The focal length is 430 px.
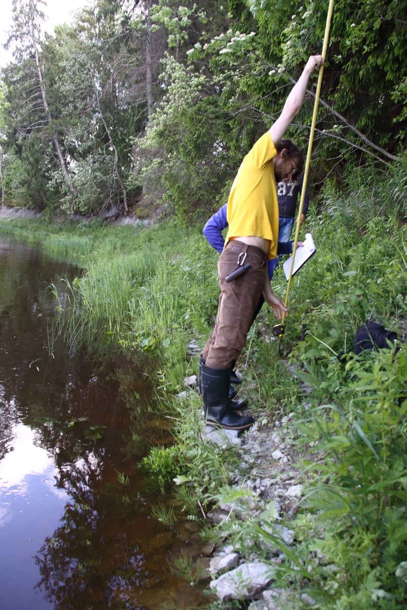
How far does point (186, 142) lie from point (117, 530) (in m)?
9.86

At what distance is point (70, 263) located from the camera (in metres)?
13.7

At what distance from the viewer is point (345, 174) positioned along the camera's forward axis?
6.98 meters

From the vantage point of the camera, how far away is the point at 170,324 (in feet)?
18.8

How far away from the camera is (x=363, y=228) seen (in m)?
5.73

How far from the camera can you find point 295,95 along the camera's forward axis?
104 inches

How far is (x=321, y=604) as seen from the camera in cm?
162

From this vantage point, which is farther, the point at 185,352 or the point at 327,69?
the point at 327,69

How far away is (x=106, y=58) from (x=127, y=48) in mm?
2303

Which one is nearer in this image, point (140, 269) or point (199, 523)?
point (199, 523)

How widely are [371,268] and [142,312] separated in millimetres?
3280

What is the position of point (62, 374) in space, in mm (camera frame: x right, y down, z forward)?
(-1574, 776, 4812)

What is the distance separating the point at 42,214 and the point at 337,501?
31.7 metres

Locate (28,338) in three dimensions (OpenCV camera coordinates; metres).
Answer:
(-2.42, 0.46, 5.94)

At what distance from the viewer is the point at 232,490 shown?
2342 mm

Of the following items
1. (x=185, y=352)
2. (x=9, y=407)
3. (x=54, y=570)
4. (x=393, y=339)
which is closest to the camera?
(x=54, y=570)

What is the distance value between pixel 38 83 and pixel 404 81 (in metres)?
27.7

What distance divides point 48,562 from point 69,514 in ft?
1.15

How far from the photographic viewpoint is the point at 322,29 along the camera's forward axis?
5375 mm

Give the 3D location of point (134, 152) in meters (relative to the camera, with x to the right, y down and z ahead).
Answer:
(-2.98, -6.55, 18.50)

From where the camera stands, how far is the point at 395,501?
173 centimetres

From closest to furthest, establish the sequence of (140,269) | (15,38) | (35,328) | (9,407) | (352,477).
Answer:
(352,477) → (9,407) → (35,328) → (140,269) → (15,38)

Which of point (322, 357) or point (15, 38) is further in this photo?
point (15, 38)
